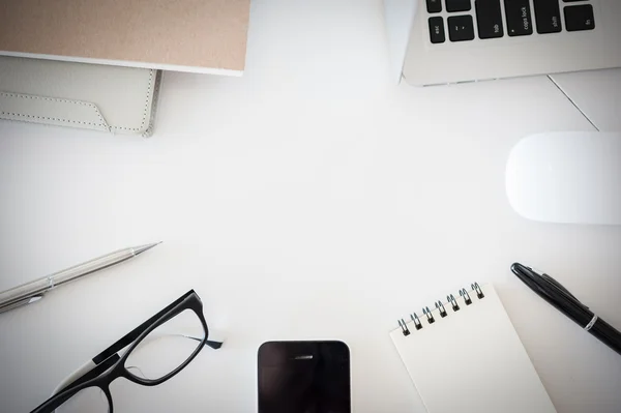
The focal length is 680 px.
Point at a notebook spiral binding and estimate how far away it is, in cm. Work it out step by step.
Pixel: (441, 308)
Edge pixels: (401, 328), (480, 289)
Size in pixels = sqrt((480 - 401)^2 + (328 - 289)^2) = 88 px
Real size ≈ 5.7 cm
Distance = focal length * real size / size in pixels = 680 * 5.7 / 88 = 44.0 cm
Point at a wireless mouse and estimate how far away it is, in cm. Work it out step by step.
Pixel: (566, 177)
Edge pixels: (506, 176), (620, 178)
Size in pixels = sqrt((620 - 506)^2 + (178 - 176)^2) = 114 px
Real size ≈ 7.0 cm
Distance = focal length * real size / size in pixels = 680 * 7.0 / 114 = 41.8 cm
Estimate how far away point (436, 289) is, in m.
0.44
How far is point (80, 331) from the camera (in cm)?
43.4
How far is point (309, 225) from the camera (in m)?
0.44
